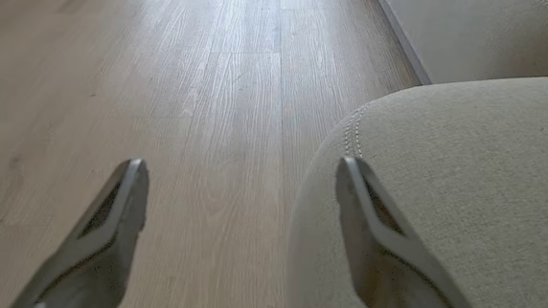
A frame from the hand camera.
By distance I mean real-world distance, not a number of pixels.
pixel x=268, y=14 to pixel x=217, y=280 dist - 0.93 meters
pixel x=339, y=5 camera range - 1.44 meters
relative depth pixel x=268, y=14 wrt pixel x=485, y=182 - 1.10 meters
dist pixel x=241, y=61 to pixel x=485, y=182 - 0.92 meters
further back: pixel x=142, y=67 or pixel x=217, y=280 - Pixel x=142, y=67
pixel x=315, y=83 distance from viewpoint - 1.07 meters
